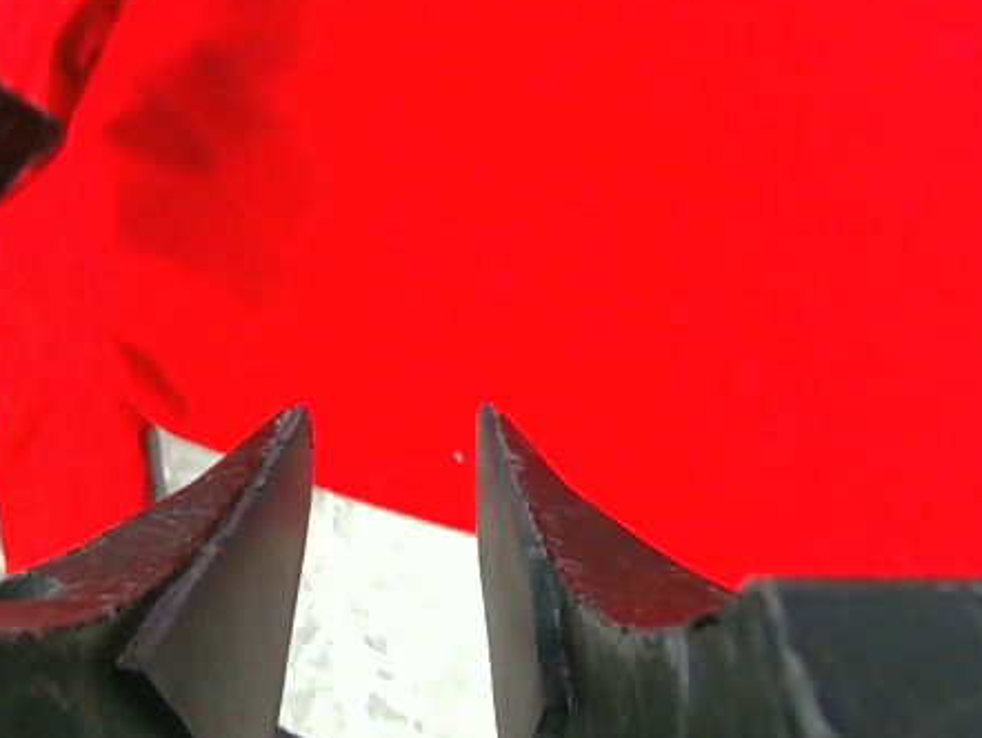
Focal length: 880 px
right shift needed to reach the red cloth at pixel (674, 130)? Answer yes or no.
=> Yes.
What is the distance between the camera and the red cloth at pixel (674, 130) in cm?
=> 27.1 centimetres.
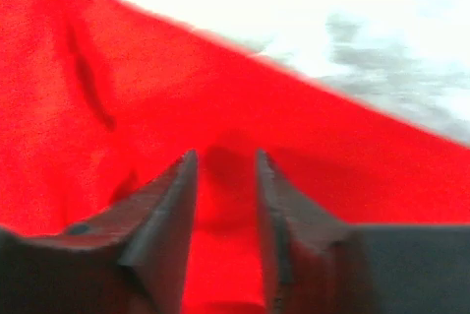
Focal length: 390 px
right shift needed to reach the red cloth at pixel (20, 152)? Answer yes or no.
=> No.
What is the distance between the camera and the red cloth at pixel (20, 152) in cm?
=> 15.9 centimetres.
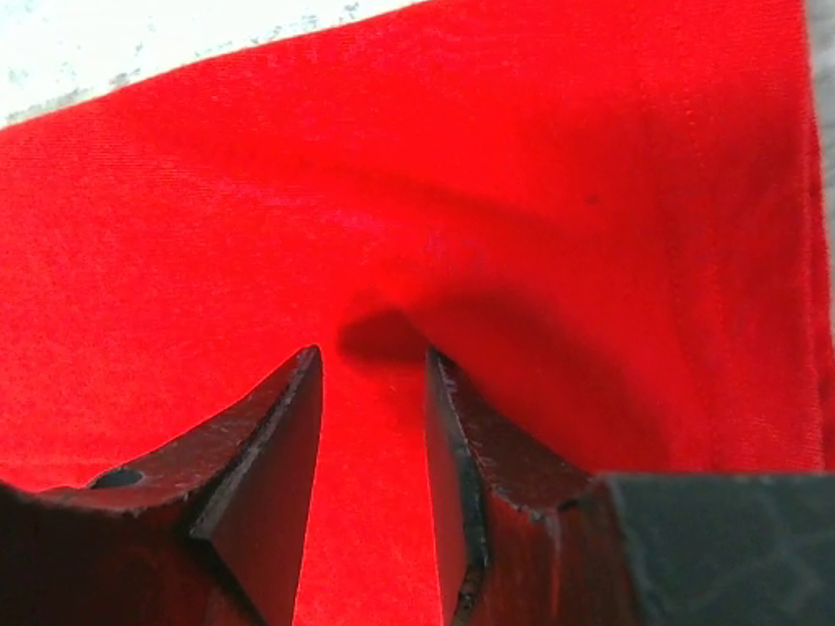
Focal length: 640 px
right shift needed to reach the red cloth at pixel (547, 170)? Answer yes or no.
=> Yes.
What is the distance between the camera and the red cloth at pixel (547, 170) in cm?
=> 12.0 centimetres.
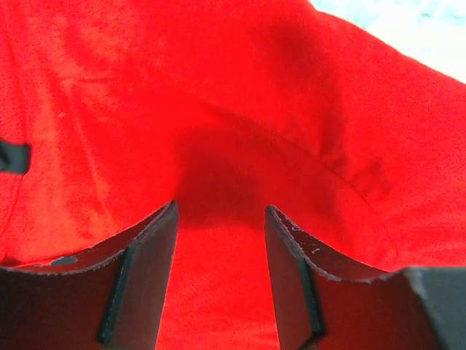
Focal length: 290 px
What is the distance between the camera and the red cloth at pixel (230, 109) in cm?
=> 13.5 centimetres.
